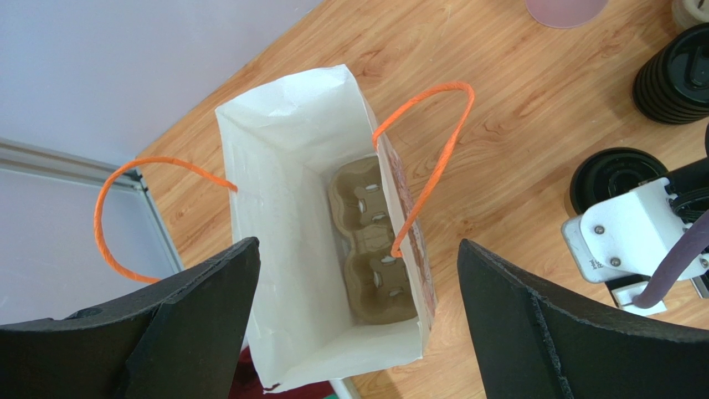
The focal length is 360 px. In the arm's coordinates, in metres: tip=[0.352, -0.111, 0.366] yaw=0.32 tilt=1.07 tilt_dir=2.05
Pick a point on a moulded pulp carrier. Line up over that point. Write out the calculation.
Moulded pulp carrier: pixel (374, 274)
Where the gripper would land: (436, 261)
Gap right in the picture ≈ -0.080 m
Gap up in the picture ≈ -0.019 m
Picture right, in the arm's axes = (cos(yaw), sin(yaw)) = (cos(0.32), sin(0.32)) = (0.949, 0.315)
Picture up, in the arm's axes = (-sin(yaw), cos(yaw)) = (-0.315, 0.949)
Move = gap right × picture right + gap up × picture up = -0.080 × (0.949, 0.315) + (-0.019) × (-0.315, 0.949) = (-0.070, -0.043) m
Goal = tip + move = (0.352, -0.111) + (-0.070, -0.043) = (0.282, -0.154) m
Distance to move = √((-0.070)² + (-0.043)²) = 0.082 m
Lined up already (within 0.02 m)? 0.082 ≥ 0.02, so no
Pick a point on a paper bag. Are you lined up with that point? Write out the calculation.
Paper bag: pixel (283, 166)
Where the gripper would land: (436, 261)
Gap right in the picture ≈ -0.135 m
Gap up in the picture ≈ 0.092 m
Picture right, in the arm's axes = (cos(yaw), sin(yaw)) = (cos(0.32), sin(0.32)) = (0.949, 0.315)
Picture up, in the arm's axes = (-sin(yaw), cos(yaw)) = (-0.315, 0.949)
Move = gap right × picture right + gap up × picture up = -0.135 × (0.949, 0.315) + 0.092 × (-0.315, 0.949) = (-0.157, 0.045) m
Goal = tip + move = (0.352, -0.111) + (-0.157, 0.045) = (0.195, -0.066) m
Distance to move = √((-0.157)² + 0.045²) = 0.163 m
Lined up (within 0.02 m)? 0.163 ≥ 0.02, so no
